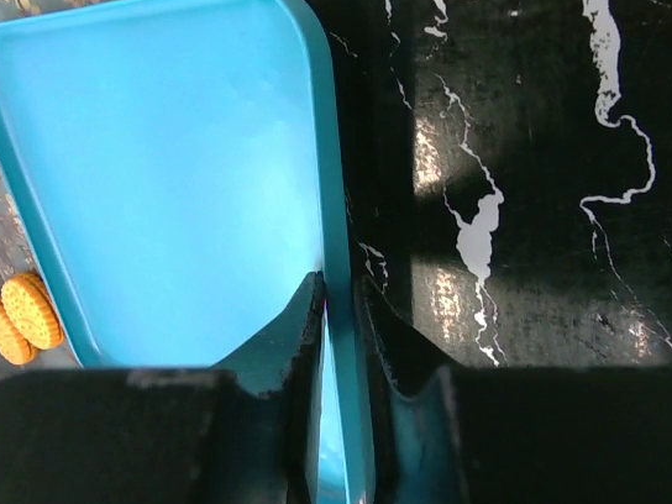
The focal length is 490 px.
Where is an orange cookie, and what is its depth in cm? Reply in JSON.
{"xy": [29, 308], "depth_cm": 27.2}
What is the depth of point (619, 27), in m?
0.110
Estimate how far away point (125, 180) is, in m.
0.194
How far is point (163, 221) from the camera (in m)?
0.193
